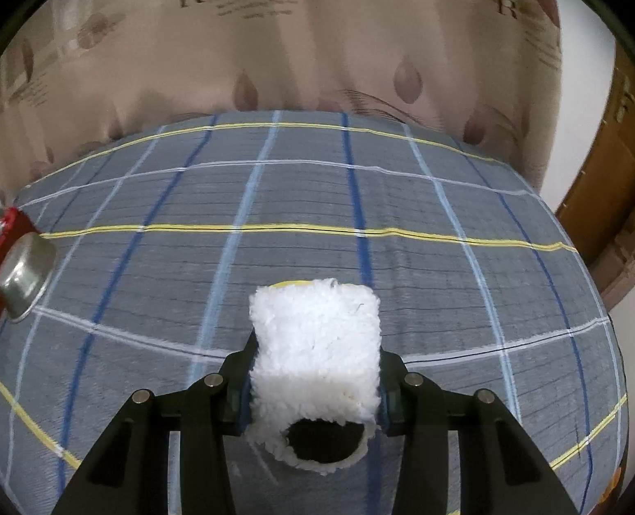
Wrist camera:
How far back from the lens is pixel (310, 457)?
Looking through the camera, pixel (310, 457) is about 2.9 inches away.

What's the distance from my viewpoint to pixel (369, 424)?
From the lens, pixel (369, 424) is about 2.9 inches away.

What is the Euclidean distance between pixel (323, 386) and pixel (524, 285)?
distance from pixel (323, 386) to pixel (524, 285) is roughly 8.6 inches

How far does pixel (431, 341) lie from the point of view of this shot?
Pixel (431, 341) is at a depth of 5.8 inches.

